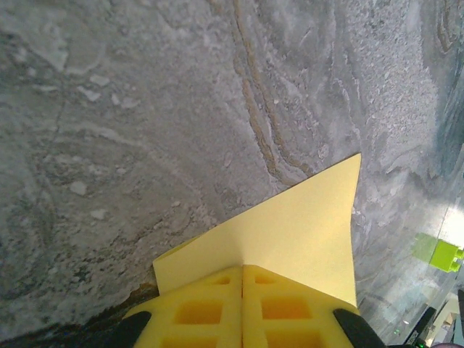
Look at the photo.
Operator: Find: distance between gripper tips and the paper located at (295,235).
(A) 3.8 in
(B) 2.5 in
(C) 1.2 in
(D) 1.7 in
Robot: (C)
